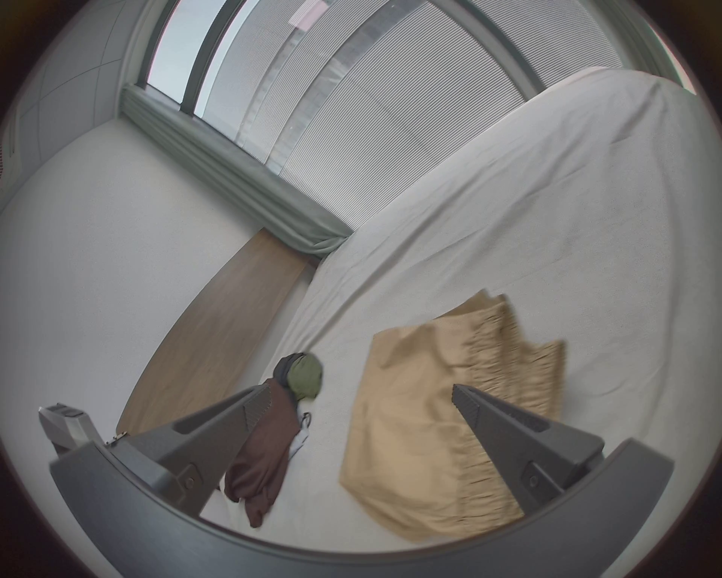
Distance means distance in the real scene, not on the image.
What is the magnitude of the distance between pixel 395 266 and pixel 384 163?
31.31 inches

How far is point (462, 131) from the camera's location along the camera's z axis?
73.9 cm

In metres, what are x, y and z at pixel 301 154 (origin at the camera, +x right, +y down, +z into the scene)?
(-0.351, -0.811, 1.000)

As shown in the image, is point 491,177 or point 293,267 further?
point 293,267

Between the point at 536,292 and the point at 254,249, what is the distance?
4.229 ft

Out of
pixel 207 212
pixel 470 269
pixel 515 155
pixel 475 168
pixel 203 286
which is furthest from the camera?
pixel 207 212

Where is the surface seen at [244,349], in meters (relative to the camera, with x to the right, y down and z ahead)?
(-0.568, 0.294, 0.846)

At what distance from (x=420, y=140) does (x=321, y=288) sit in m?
0.912

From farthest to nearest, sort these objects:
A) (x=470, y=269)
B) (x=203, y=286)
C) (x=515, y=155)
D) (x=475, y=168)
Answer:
(x=203, y=286), (x=475, y=168), (x=515, y=155), (x=470, y=269)

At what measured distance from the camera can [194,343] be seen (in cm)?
71.0

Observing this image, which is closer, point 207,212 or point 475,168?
point 475,168

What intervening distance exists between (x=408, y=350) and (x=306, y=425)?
0.301 meters

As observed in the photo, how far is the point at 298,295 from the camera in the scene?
123.8cm

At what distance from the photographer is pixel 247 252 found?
3.509 ft

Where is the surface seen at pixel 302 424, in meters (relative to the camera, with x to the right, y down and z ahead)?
(-0.126, 0.296, 0.367)

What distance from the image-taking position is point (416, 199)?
0.693 meters

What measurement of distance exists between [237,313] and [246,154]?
3.142 feet

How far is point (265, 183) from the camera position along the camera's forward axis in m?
1.004

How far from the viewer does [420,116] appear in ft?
2.445

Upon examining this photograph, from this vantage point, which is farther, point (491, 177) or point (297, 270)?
point (297, 270)

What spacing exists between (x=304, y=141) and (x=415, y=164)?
65.0 centimetres

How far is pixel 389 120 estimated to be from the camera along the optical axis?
795mm

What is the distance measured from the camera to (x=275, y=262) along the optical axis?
1.162 meters
